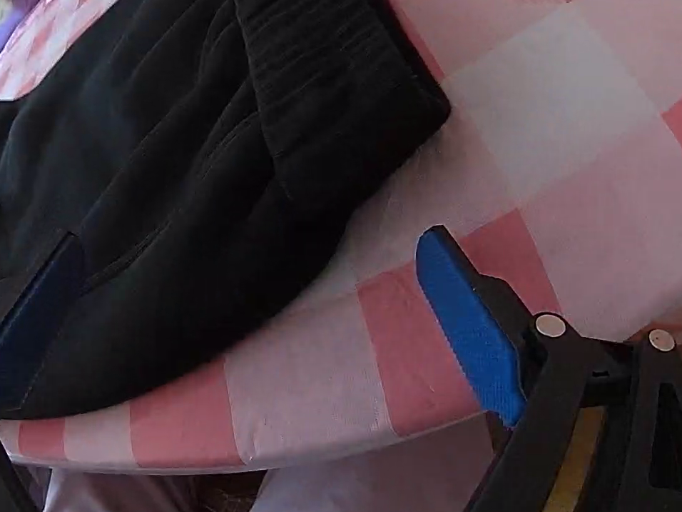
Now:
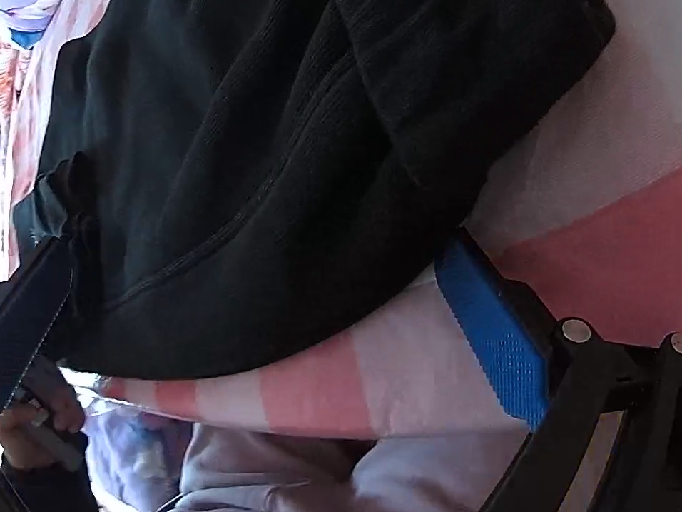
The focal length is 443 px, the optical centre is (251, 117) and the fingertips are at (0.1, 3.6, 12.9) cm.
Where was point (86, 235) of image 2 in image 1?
out of view
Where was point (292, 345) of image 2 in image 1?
[165, 375]
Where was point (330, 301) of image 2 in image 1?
[209, 331]
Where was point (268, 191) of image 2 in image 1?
[168, 220]
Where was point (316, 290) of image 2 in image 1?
[198, 321]
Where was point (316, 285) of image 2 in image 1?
[198, 317]
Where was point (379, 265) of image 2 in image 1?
[256, 297]
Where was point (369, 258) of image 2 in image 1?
[248, 291]
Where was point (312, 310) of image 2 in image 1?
[191, 340]
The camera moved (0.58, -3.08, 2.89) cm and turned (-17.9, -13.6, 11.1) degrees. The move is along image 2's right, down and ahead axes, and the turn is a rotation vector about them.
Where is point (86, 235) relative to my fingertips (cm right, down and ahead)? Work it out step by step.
Same point in image 1: out of view, so can't triangulate
Depth ≈ 29.5 cm
Right of the camera ≈ -11.9 cm
Down from the camera ≈ 8.5 cm
From the fingertips = (right, down, depth) - fingertips = (-11.9, 8.5, 29.5) - (0.1, 3.6, 12.9) = (-12.0, 4.9, 16.6) cm
If I closed now, would that point be between the fingertips? no
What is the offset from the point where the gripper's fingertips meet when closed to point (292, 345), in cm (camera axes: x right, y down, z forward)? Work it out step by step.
Same point in image 1: (165, 375)
Lens distortion: too large to triangulate
Depth ≈ 13.6 cm
Right of the camera ≈ 1.4 cm
Down from the camera ≈ 7.7 cm
From the fingertips = (right, down, depth) - fingertips = (1.4, 7.7, 13.6) - (0.1, 3.6, 12.9) = (1.3, 4.1, 0.7) cm
If I closed now, would that point be between the fingertips? no
